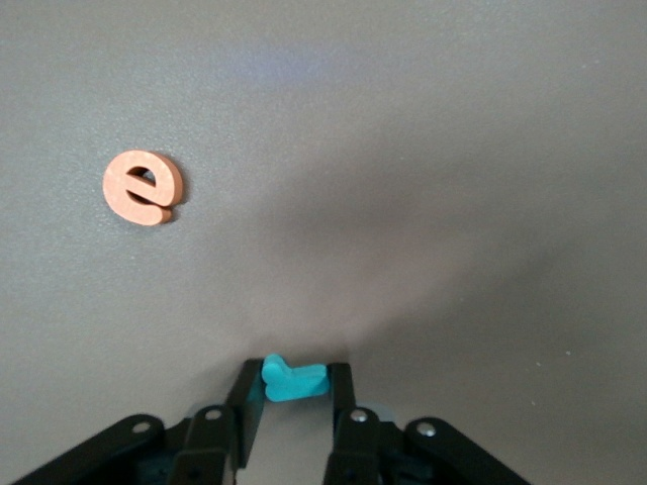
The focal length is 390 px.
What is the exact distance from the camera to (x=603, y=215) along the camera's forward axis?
15.0 cm

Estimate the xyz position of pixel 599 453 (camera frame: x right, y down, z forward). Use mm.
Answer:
(116, 89, 165)

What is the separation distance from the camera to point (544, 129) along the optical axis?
14.5 cm

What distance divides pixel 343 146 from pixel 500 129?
59 millimetres

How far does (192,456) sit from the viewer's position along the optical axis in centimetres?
9.3

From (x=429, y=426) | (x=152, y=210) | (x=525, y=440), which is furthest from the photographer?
(x=525, y=440)

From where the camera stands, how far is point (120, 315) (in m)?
0.15

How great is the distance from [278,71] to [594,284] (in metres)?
0.15

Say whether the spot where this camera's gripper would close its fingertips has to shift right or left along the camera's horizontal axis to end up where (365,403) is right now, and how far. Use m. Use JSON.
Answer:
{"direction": "right", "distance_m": 0.027}

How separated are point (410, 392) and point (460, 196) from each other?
8.1cm

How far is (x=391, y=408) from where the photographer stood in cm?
16.0

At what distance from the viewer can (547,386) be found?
16.0 centimetres

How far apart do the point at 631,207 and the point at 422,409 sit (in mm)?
114

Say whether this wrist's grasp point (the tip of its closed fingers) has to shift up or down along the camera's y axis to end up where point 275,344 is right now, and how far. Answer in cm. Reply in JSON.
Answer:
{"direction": "up", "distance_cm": 2.0}

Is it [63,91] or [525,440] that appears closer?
[63,91]

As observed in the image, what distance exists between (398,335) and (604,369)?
0.284 feet

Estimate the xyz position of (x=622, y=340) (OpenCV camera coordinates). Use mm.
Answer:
(121, 39, 158)

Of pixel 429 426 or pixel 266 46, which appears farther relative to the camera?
pixel 266 46

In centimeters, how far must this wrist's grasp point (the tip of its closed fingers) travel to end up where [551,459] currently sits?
11.1

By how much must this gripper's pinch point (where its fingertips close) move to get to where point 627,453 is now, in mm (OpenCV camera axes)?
(138, 29, 1)

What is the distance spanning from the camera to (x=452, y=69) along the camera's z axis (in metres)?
0.14

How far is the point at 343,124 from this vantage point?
144mm

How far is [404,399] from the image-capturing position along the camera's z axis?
160 millimetres

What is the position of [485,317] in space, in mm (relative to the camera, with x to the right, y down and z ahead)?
(64, 29, 156)

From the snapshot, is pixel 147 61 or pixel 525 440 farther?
pixel 525 440

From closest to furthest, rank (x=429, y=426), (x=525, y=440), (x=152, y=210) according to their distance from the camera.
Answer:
(x=429, y=426)
(x=152, y=210)
(x=525, y=440)
